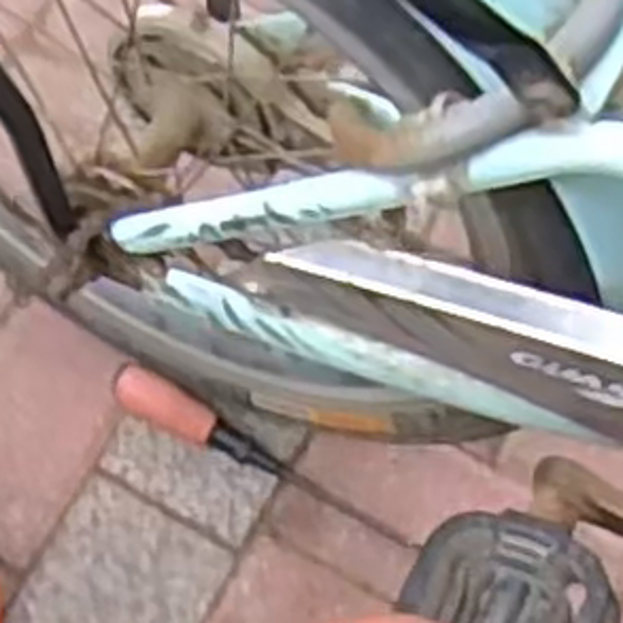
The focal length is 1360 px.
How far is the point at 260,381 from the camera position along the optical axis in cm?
75.9

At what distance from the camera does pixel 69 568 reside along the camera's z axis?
785 mm

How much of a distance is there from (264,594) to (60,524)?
0.410ft

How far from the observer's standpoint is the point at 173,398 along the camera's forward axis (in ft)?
2.617

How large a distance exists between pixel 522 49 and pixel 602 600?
20.1cm

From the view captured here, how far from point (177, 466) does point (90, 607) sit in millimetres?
94

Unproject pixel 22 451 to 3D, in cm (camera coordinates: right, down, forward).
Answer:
(-17.3, 8.4, 80.8)

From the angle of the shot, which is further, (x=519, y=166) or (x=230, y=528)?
(x=230, y=528)

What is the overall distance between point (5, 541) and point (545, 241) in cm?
41.4

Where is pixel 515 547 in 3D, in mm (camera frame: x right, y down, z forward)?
(73, 85, 507)

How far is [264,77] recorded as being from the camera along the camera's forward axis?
2.049ft

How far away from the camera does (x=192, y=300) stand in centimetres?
58.4

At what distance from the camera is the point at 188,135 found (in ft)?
2.095

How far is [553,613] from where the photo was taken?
49.6cm

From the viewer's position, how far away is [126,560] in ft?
2.588

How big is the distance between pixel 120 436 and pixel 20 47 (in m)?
0.278

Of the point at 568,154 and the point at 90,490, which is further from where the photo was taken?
the point at 90,490

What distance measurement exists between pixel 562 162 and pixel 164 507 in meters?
0.434

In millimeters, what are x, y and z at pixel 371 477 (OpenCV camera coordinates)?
(34, 96, 804)

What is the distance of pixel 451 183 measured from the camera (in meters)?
0.450
